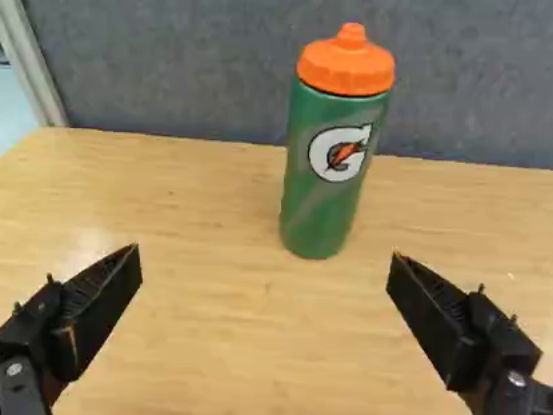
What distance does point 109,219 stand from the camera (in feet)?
1.180

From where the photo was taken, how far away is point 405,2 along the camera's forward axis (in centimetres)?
36.4

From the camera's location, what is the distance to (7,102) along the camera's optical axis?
194.6 cm

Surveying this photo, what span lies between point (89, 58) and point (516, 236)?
60.1 centimetres

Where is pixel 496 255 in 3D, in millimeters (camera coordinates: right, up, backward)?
(236, -51, -355)

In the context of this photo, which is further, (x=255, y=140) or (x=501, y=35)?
(x=255, y=140)

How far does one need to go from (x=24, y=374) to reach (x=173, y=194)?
308 millimetres

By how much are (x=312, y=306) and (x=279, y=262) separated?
0.056m

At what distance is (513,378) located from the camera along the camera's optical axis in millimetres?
110

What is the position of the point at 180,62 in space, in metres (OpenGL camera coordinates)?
(-0.136, 0.206, -0.430)

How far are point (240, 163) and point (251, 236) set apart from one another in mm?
135

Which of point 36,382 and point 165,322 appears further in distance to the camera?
point 165,322

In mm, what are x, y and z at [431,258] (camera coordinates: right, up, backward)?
(163, -53, -349)

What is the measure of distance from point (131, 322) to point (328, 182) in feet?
0.685

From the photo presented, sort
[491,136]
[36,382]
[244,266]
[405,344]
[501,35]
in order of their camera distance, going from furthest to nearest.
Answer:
[491,136], [501,35], [244,266], [405,344], [36,382]

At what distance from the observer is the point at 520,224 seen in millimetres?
390

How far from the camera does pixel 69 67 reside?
1.452ft

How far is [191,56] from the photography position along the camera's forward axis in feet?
1.390

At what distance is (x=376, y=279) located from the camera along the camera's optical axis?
0.326 m

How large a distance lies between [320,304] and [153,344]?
14.8 cm

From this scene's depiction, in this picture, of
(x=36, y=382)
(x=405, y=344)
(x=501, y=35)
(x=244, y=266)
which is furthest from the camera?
(x=501, y=35)

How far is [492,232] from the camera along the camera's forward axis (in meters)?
0.379

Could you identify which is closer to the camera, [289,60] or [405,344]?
[405,344]
